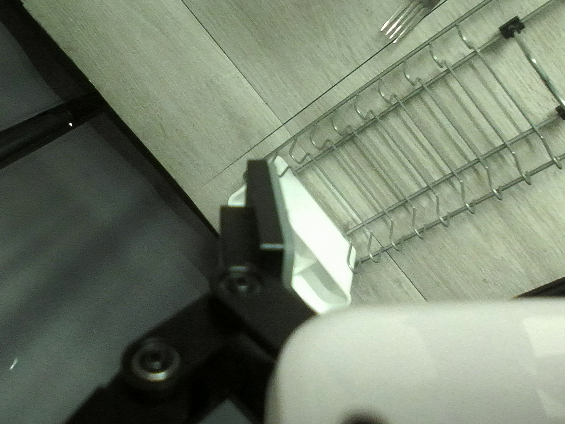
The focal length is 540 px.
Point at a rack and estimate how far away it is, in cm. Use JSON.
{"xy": [418, 149], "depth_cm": 54.9}
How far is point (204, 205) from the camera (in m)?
0.67
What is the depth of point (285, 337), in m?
0.09
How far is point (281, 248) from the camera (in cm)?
11.0
